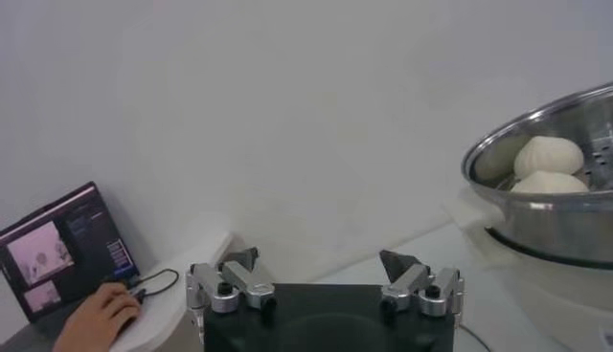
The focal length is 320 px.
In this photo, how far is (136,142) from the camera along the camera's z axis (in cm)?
72.7

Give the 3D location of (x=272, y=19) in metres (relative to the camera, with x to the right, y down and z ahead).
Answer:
(-0.073, -0.323, 0.642)

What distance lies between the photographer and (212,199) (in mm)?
745

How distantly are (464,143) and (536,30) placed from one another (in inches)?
9.66

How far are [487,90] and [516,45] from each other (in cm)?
9.5

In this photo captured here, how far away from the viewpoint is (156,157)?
2.399 feet

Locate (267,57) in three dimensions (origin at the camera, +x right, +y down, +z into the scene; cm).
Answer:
(-8.5, -25.1, 66.1)

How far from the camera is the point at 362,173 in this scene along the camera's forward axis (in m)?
0.70

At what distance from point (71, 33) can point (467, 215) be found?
84.8 cm

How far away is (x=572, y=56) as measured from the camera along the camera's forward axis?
60.2 cm

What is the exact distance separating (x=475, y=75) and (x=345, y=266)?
0.51m

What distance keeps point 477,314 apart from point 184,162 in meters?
0.65

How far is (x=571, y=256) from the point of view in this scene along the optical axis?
0.935ft

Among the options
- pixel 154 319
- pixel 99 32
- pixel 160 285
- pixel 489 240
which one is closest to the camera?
pixel 489 240

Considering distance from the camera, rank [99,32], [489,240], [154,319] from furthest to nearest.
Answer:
[99,32], [154,319], [489,240]

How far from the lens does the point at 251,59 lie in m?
0.66

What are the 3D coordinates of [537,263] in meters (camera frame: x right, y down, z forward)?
(0.236, 0.089, 0.320)

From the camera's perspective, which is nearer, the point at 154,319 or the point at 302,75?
the point at 154,319

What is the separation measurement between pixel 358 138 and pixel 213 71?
34.6cm

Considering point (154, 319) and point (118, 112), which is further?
point (118, 112)

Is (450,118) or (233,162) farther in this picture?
(233,162)

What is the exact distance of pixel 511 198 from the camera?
0.31 metres

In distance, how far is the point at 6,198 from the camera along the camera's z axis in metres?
0.79
